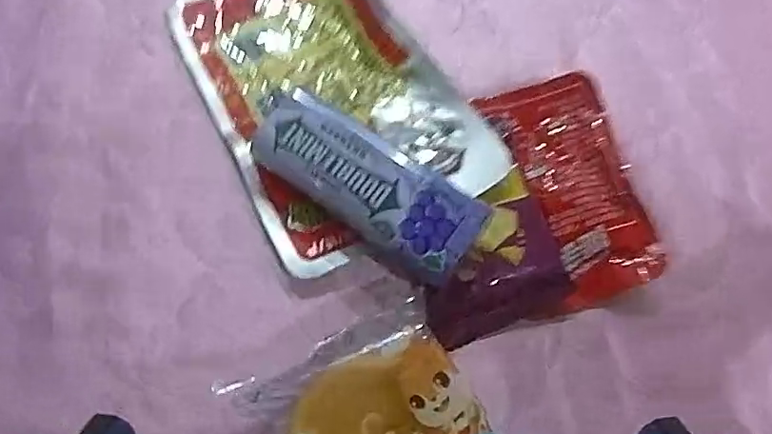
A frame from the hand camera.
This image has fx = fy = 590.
The red pouch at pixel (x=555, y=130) should sit in the middle of the final image. Adding canvas is not allowed, only trimming: which side, right or left?
Left
Which side of the photo, bottom or top, should a crop start from so that the red pouch disappears before the purple packet at pixel (x=418, y=221)?
Top
Numbering them 1 and 2 from the left in this photo, which gets number 1, the purple packet at pixel (x=418, y=221) or the red pouch?
The purple packet
